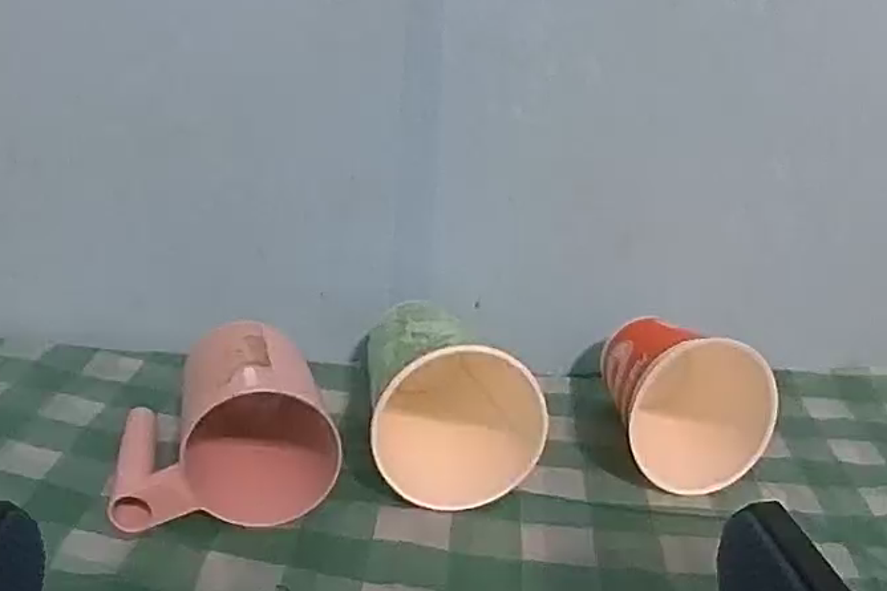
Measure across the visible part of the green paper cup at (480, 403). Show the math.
True size ≈ 8.4 cm
Edges: (373, 409), (544, 401)
Size in pixels = √((544 - 373)² + (409 - 401)²) = 171 px
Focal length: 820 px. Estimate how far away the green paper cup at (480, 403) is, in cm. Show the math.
Distance = focal length × true size / size in pixels = 820 × 8.4 / 171 = 40.3 cm
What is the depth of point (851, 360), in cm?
54.7
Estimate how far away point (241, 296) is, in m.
0.540
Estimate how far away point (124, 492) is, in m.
0.360
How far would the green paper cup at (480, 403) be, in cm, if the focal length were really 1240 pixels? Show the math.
Distance = focal length × true size / size in pixels = 1240 × 8.4 / 171 = 60.9 cm
